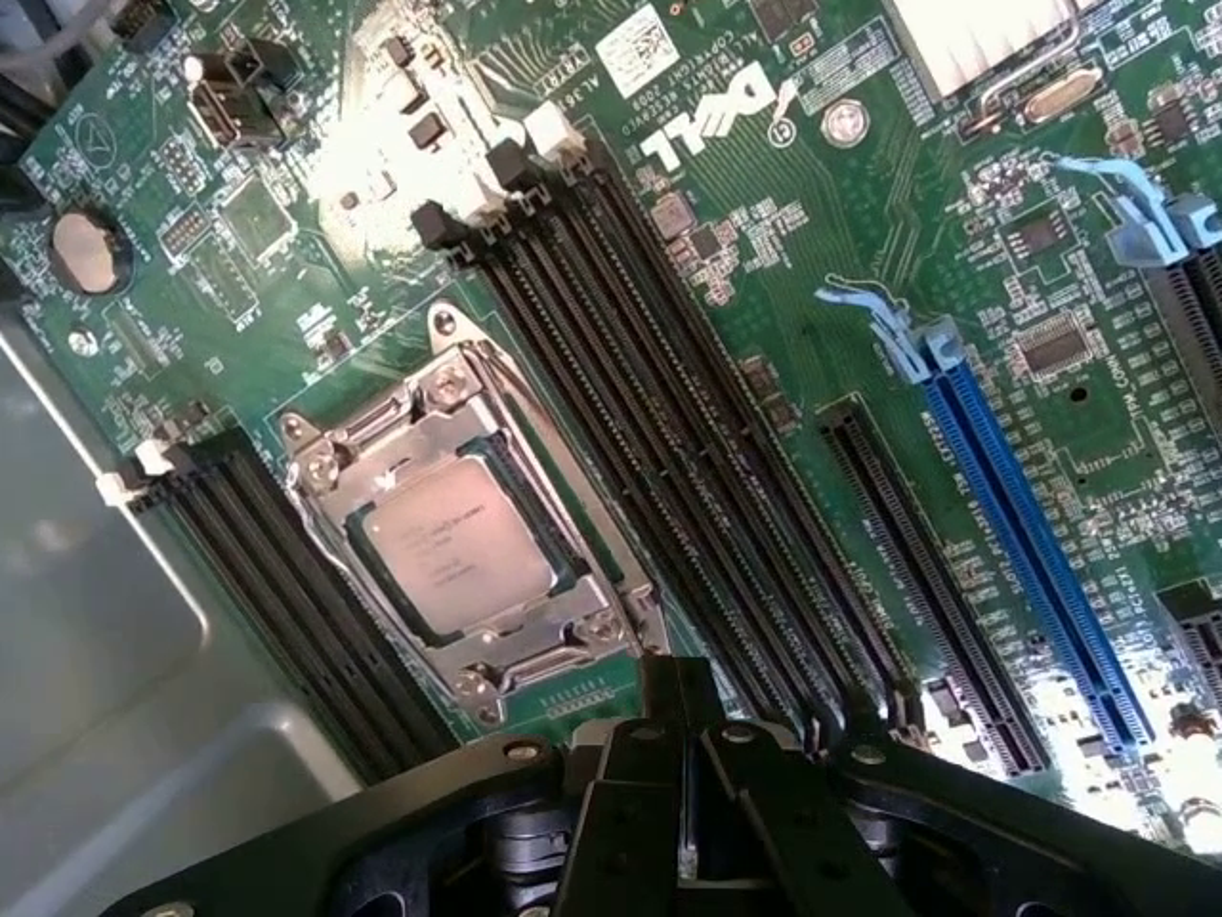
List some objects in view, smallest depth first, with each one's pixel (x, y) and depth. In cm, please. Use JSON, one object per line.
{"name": "silver CPU processor", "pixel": [453, 503], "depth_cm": 18.0}
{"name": "green motherboard", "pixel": [226, 237], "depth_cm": 18.3}

